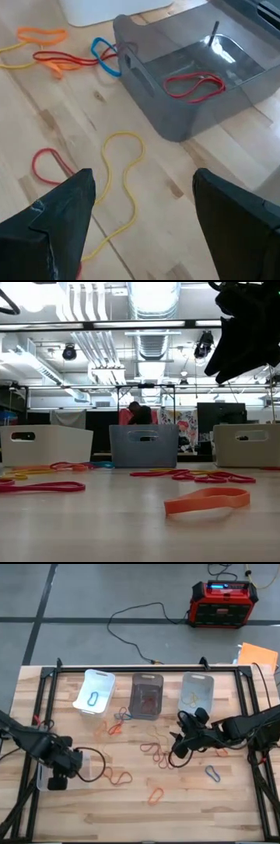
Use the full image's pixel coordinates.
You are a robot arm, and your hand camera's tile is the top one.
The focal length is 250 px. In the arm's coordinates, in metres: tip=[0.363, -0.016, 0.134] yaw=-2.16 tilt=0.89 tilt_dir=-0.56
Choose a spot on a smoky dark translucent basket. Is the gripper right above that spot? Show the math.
Smoky dark translucent basket: at (218, 65)
Going straight down, the gripper lands at: (141, 237)
Error right in the image ≈ 0.109 m
Error up in the image ≈ 0.216 m
Image right, in the arm's axes = (cos(yaw), sin(yaw)) = (cos(-2.16), sin(-2.16)) = (-0.556, -0.831)
Image up, in the arm's axes = (-sin(yaw), cos(yaw)) = (0.831, -0.556)
Move = error right · image right + error up · image up = 0.109 · (-0.556, -0.831) + 0.216 · (0.831, -0.556) = (0.119, -0.211) m
New position = tip + move = (0.363, -0.016) + (0.119, -0.211) = (0.482, -0.227) m
Distance to move = √(0.119² + (-0.211)²) = 0.242 m
Lined up (within 0.02 m)? 0.242 ≥ 0.02, so no
